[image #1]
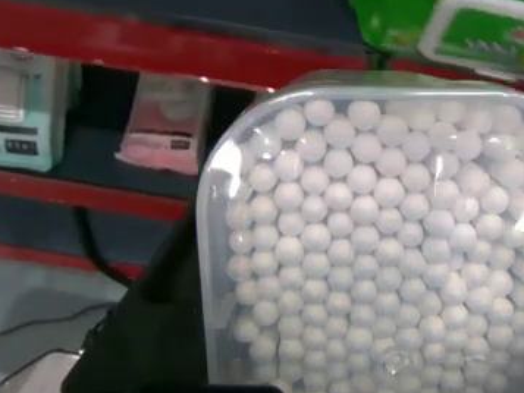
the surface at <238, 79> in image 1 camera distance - 38.0 centimeters.
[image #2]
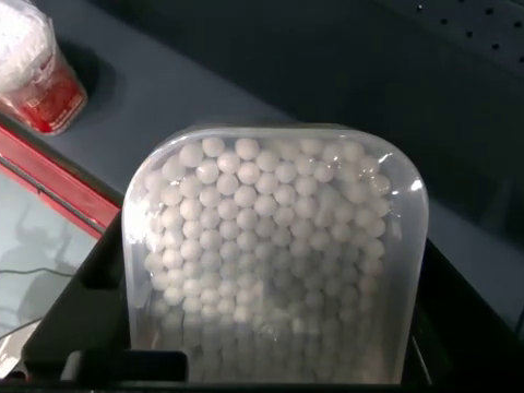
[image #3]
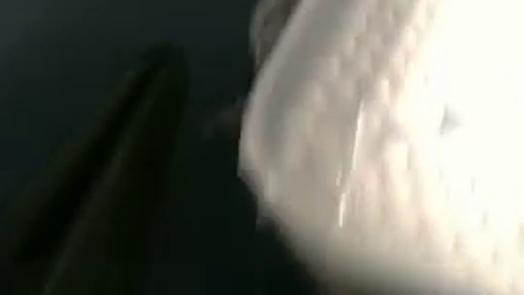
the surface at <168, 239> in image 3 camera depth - 17.4 centimeters.
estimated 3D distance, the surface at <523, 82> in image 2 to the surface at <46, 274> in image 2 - 129.9 centimeters.
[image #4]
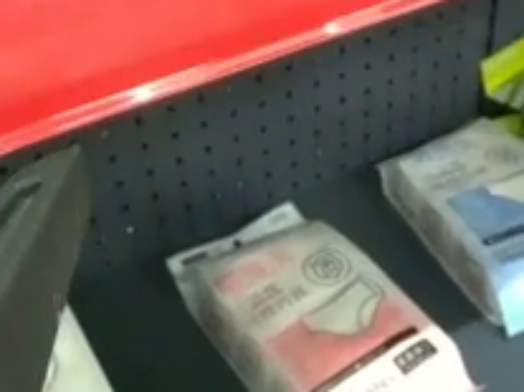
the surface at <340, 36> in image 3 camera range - 9.1 centimeters.
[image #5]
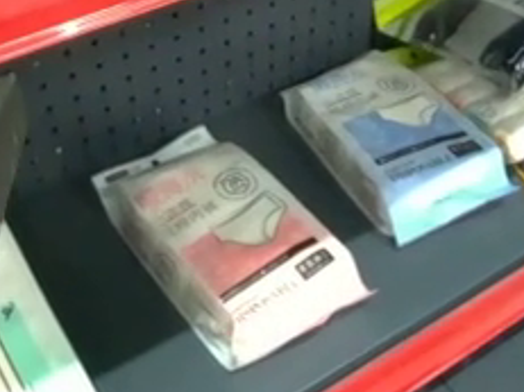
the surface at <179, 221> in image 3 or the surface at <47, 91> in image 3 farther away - The surface at <47, 91> in image 3.
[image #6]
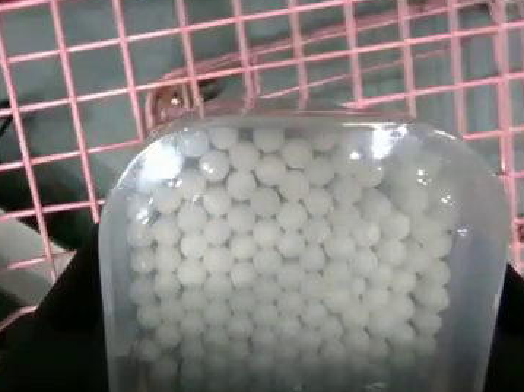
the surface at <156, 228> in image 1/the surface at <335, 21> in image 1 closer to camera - The surface at <335, 21> in image 1.
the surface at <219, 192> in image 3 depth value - 17.8 centimeters.
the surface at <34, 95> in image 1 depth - 76.4 centimeters.
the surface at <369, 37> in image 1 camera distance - 33.7 centimeters.
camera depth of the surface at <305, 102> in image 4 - 70.3 centimeters.
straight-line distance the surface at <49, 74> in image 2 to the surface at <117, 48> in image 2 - 9.6 centimeters.
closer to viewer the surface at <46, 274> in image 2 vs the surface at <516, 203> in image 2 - The surface at <516, 203> in image 2.
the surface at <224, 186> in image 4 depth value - 71.1 centimeters.
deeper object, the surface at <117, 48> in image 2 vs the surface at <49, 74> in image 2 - The surface at <117, 48> in image 2.
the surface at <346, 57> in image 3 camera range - 9.0 centimeters.
